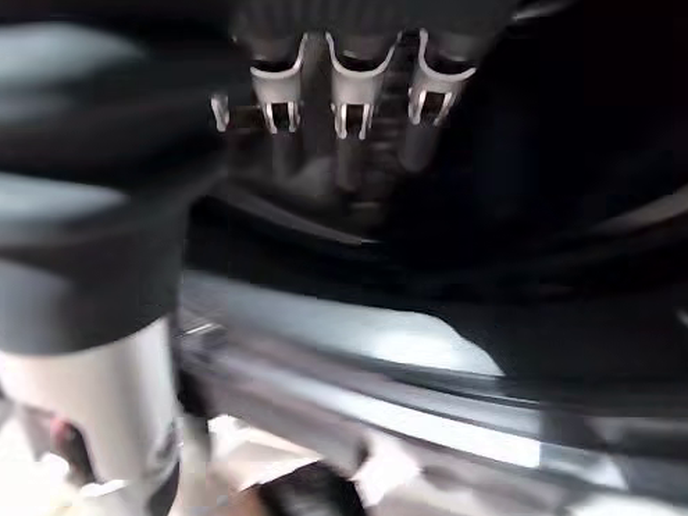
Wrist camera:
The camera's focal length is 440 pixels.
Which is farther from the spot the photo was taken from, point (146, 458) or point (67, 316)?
point (146, 458)

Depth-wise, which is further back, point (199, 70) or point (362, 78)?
point (362, 78)

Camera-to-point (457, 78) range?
approx. 0.120 m

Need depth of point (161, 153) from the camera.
approx. 0.061 m

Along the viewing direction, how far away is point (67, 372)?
approx. 0.069 m

